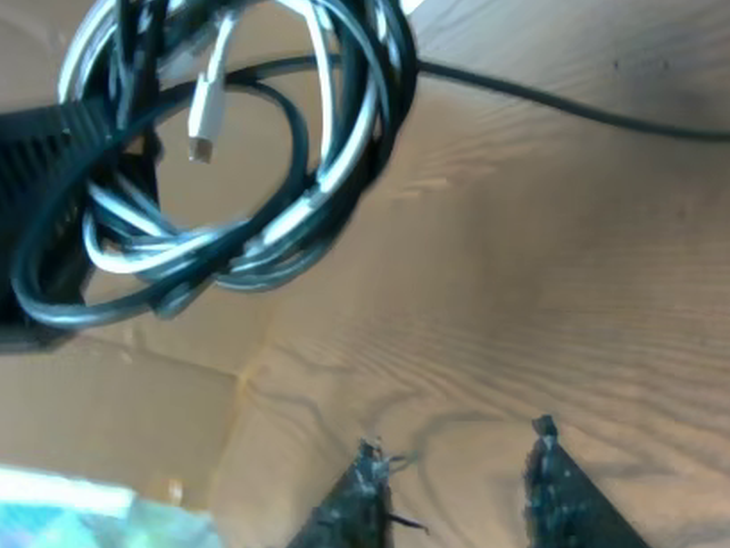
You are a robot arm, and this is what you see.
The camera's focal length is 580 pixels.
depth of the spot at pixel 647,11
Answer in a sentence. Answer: Seen from the camera, the spot at pixel 647,11 lies at a depth of 34 cm.
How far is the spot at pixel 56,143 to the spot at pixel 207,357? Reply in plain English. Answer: Straight-line distance, the spot at pixel 56,143 to the spot at pixel 207,357: 80 cm.
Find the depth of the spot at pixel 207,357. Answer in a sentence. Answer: The image puts the spot at pixel 207,357 at a depth of 95 cm.
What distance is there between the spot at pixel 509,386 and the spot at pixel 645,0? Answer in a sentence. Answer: The spot at pixel 509,386 and the spot at pixel 645,0 sit about 26 cm from each other.
